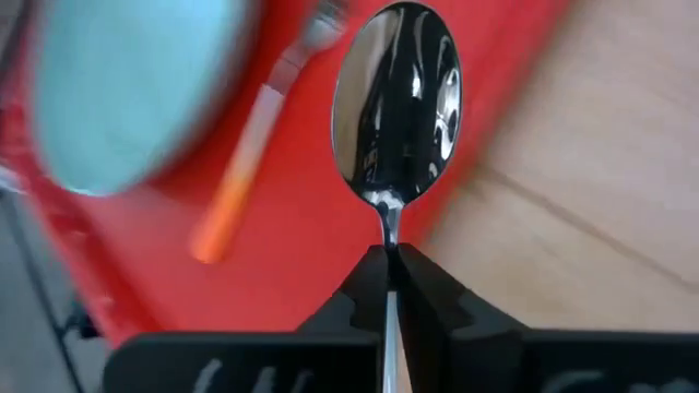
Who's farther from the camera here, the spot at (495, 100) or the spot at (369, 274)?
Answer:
the spot at (495, 100)
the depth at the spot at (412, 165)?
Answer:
0.099 m
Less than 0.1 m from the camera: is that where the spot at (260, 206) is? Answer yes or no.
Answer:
no
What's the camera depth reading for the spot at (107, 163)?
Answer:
0.250 m
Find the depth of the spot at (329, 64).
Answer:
0.182 m
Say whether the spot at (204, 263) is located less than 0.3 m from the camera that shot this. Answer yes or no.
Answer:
yes
